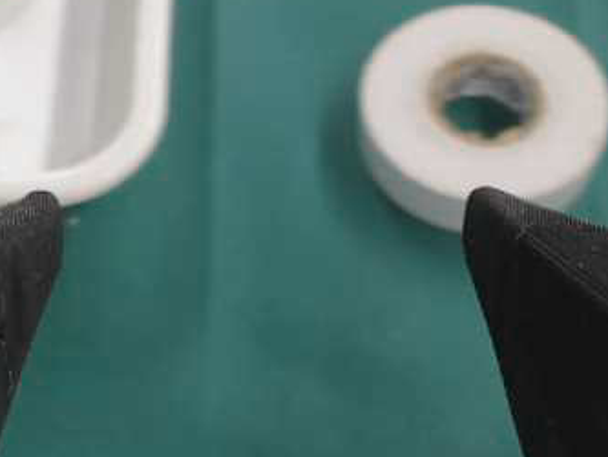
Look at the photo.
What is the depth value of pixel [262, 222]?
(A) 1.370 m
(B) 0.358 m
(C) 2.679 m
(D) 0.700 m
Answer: (B)
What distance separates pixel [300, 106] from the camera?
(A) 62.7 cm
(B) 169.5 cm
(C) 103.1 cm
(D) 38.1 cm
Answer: (D)
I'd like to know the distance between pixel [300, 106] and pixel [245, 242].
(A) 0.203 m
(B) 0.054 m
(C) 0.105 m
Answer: (B)
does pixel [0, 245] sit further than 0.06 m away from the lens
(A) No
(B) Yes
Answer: (B)
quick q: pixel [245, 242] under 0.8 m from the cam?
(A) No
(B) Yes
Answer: (B)
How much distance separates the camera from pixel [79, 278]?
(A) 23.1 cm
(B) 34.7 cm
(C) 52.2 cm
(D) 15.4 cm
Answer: (B)
